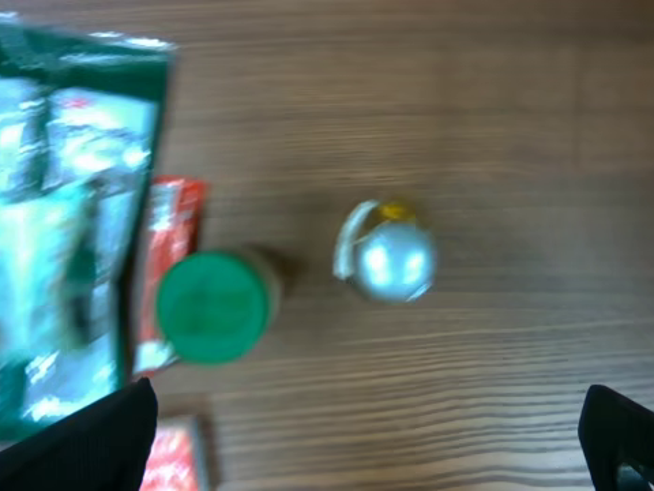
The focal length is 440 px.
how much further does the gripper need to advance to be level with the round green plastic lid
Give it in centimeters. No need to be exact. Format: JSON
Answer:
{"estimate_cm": 14}
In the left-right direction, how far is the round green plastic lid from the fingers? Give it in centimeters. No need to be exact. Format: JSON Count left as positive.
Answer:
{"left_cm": 9}
